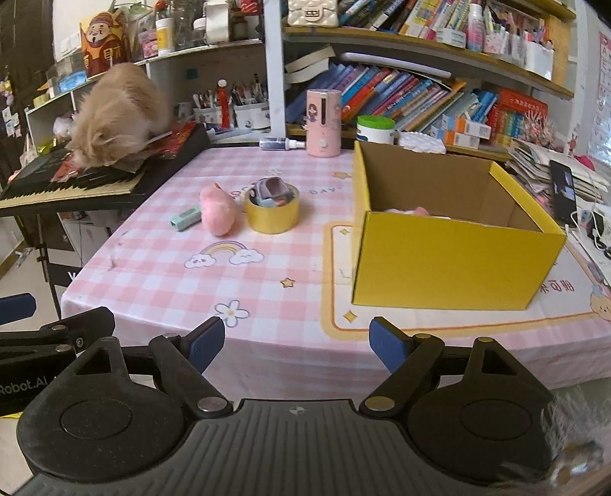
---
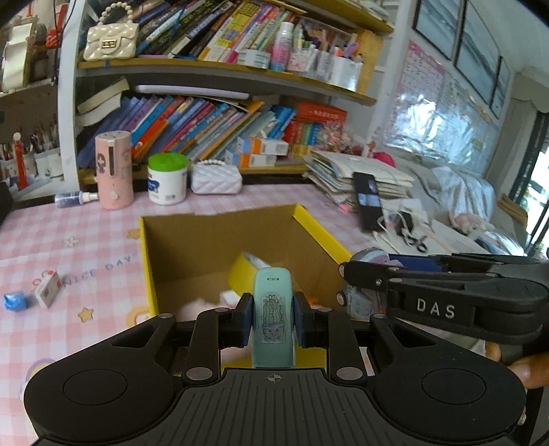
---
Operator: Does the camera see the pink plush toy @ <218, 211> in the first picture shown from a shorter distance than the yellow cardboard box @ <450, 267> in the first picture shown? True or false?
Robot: false
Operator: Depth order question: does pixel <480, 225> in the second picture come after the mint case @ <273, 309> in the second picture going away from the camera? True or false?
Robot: true
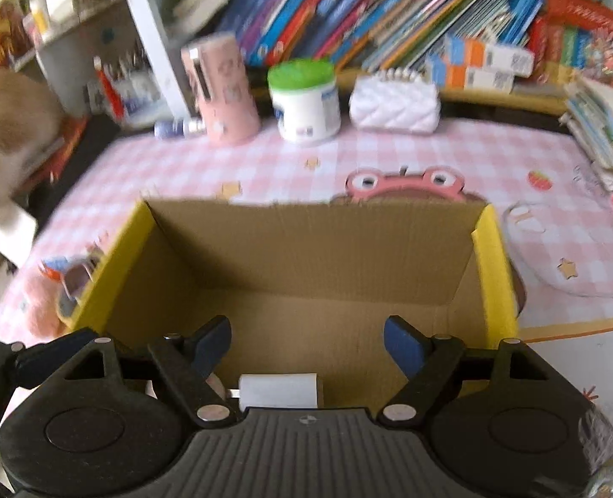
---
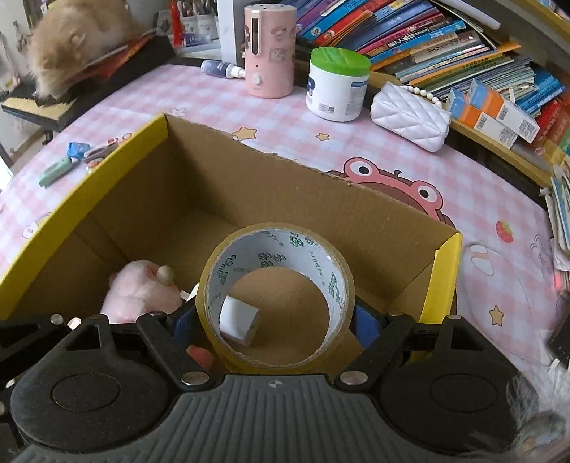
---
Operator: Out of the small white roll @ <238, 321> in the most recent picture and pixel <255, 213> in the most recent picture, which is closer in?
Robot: small white roll @ <238, 321> in the most recent picture
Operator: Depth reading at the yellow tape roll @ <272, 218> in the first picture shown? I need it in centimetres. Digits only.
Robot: 40.6
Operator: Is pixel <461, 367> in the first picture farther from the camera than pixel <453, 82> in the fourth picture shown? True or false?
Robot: false
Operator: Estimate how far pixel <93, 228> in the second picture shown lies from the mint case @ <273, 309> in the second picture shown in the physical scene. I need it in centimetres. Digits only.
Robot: 48.5
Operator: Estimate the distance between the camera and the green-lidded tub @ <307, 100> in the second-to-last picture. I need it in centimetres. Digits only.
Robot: 37.8
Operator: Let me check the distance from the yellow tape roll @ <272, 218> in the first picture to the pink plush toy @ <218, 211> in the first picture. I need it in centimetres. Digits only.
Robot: 7.8
